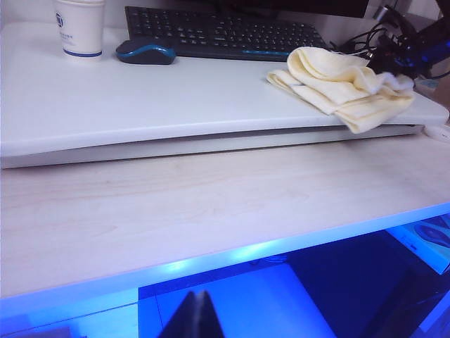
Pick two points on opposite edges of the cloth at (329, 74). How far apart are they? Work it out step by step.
Physical span: about 19.5 cm
Edge pixels: (292, 52), (396, 114)
Apparent span = sqrt((396 - 292)^2 + (114 - 52)^2) = 121 px
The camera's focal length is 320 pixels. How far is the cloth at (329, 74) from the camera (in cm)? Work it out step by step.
Depth = focal length * physical span / apparent span = 320 * 19.5 / 121 = 51.6 cm
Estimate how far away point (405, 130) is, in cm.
58.6
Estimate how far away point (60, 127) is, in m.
0.326
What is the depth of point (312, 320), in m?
0.919
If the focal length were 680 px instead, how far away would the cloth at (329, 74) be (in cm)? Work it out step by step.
Depth = focal length * physical span / apparent span = 680 * 19.5 / 121 = 109.6 cm
